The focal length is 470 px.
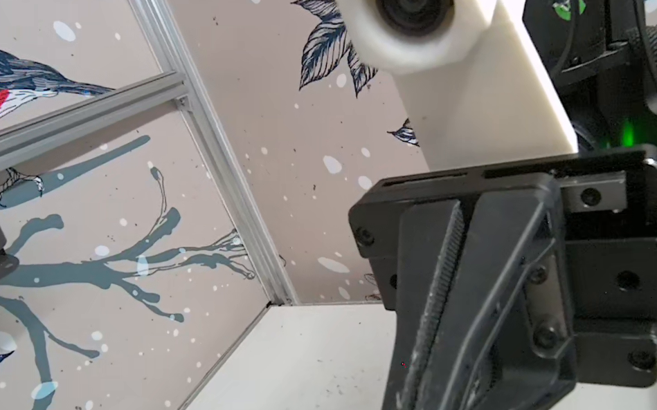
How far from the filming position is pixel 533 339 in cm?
13.0

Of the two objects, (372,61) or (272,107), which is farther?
(272,107)

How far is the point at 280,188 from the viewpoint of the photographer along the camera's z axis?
886mm

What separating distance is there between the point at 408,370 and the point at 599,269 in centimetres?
7.5

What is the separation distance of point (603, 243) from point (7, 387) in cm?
70.6

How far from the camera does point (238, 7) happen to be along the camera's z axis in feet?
2.486

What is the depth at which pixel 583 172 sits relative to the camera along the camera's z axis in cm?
13.2

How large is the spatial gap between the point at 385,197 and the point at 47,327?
0.653 metres

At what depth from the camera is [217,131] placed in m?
0.885

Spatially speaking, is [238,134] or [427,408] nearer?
[427,408]

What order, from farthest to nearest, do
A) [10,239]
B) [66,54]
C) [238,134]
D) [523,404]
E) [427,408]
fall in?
[238,134]
[66,54]
[10,239]
[523,404]
[427,408]

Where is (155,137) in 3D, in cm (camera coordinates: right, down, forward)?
(-27.0, -9.7, 83.1)

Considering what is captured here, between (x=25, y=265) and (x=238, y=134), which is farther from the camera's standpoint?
(x=238, y=134)

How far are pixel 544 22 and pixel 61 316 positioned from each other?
0.700 meters

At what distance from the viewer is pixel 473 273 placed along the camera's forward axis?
0.115 meters

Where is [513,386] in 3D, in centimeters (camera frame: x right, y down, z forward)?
(5.6, 5.1, 12.9)

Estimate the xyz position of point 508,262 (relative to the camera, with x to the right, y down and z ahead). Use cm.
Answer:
(4.6, 1.4, 11.2)

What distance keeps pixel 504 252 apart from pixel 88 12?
0.801 meters

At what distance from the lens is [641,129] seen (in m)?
0.199

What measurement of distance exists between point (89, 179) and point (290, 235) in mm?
337

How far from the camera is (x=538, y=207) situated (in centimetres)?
11.8

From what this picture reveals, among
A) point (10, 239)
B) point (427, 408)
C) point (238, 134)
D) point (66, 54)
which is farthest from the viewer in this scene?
point (238, 134)

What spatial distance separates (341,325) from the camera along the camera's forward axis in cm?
79.8
